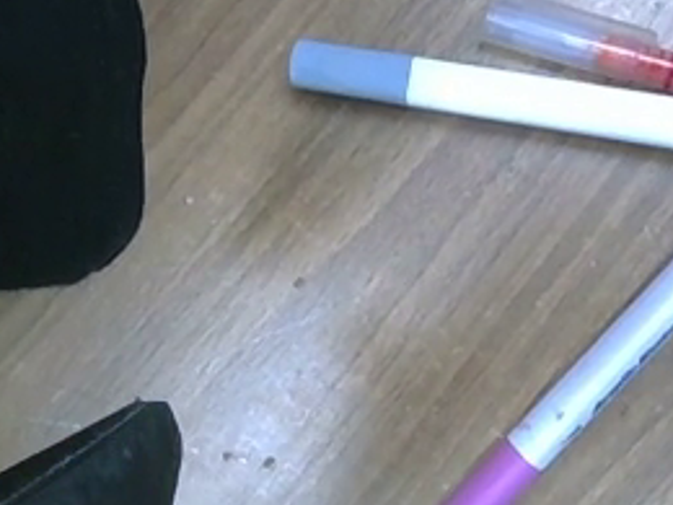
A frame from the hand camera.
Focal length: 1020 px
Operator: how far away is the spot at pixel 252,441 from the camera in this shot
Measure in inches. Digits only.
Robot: 10.6
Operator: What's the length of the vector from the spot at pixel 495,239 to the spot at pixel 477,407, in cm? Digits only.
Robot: 4.4
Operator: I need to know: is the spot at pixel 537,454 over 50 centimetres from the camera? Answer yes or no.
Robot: No.
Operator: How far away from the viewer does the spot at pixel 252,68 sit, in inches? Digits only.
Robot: 10.8
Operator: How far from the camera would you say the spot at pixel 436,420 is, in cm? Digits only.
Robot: 26.3
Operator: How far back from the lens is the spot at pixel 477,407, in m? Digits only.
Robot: 0.261
